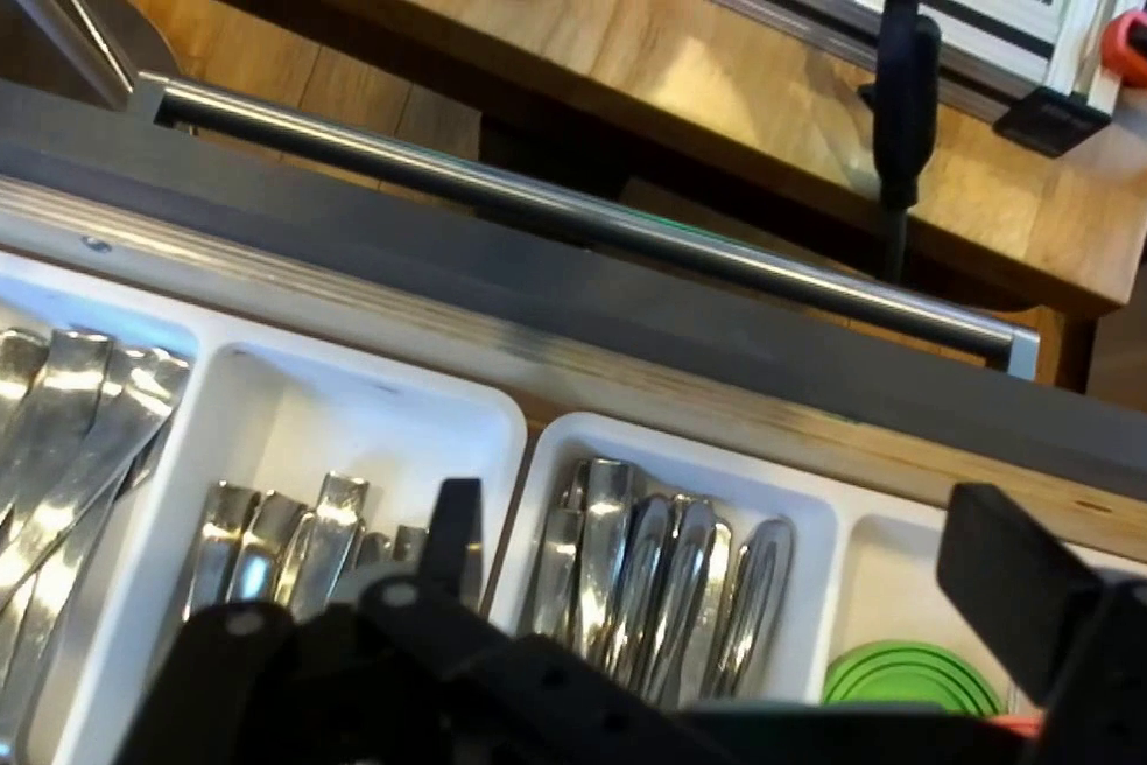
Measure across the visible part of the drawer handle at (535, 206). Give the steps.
Physical size ≈ 32.9 cm
Endpoints: (134, 89), (1036, 354)
Size in the image = sqrt((1036 - 134)^2 + (354 - 89)^2) = 940 px
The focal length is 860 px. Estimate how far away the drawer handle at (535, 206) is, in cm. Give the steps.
Distance from the camera = focal length * physical size / size in the image = 860 * 32.9 / 940 = 30.1 cm
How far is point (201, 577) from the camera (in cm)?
33.1
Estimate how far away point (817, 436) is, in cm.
29.4
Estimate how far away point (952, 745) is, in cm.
9.1
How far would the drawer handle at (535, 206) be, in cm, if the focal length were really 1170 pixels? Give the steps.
Distance from the camera = focal length * physical size / size in the image = 1170 * 32.9 / 940 = 41.0 cm
